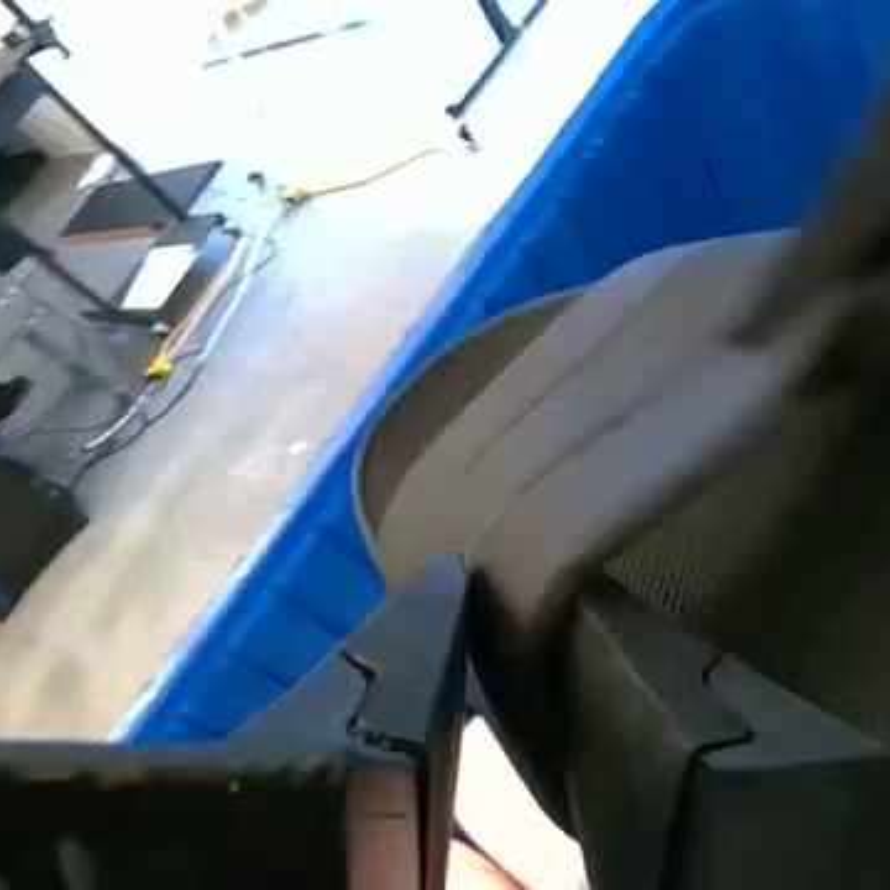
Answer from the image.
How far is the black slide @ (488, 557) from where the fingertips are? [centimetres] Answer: The gap is 0.6 centimetres.
